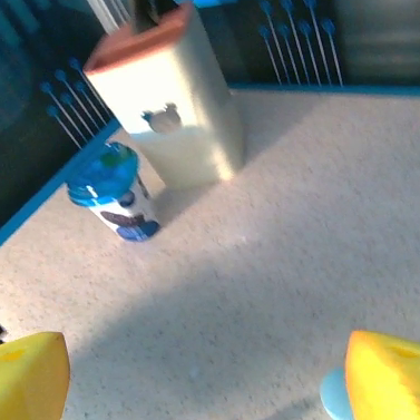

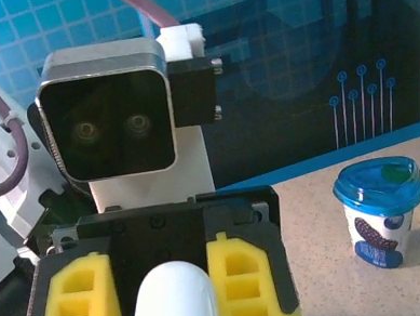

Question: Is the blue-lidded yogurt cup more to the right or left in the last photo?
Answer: right

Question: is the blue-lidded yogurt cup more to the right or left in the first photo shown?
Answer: left

